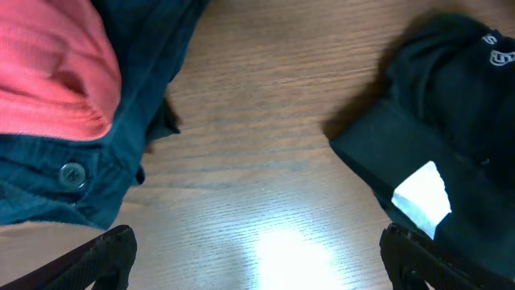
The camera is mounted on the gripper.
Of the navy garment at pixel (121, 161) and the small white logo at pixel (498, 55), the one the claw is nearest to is the navy garment.
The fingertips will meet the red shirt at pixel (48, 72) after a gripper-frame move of 101 millimeters left, 49 millimeters up and 56 millimeters forward.
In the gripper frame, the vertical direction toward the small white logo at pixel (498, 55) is up.
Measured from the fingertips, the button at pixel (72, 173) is 144 millimeters away.
